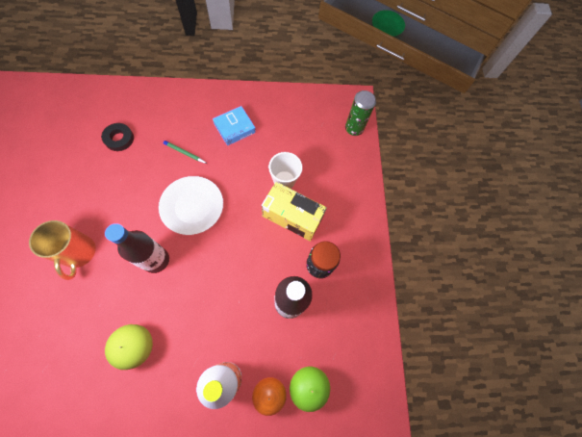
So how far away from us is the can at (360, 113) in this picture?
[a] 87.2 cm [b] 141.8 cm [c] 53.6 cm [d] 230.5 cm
a
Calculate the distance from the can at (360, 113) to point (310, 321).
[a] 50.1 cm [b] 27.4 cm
a
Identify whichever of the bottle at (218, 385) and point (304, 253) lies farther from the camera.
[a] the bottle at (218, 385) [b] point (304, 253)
b
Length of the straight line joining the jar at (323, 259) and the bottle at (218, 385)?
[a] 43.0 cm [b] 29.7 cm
b
